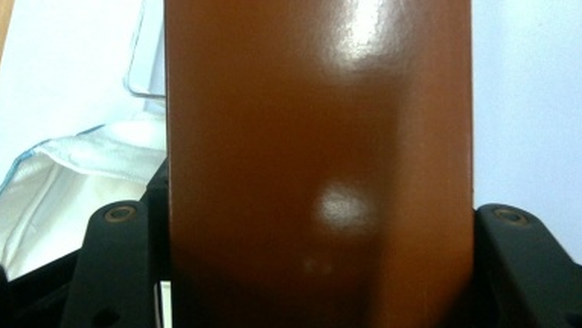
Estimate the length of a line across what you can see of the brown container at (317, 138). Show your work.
Real size ≈ 6.4 cm
Edge pixels: (169, 144), (471, 144)
Apparent size = 471 - 169 = 302 px
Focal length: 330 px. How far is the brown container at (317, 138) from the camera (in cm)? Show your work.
Depth = focal length * real size / apparent size = 330 * 6.4 / 302 = 7.0 cm
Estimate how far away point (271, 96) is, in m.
0.07
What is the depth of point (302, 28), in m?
0.07
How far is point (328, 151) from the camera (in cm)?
7.0
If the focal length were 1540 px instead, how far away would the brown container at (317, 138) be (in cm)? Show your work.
Depth = focal length * real size / apparent size = 1540 * 6.4 / 302 = 32.6 cm
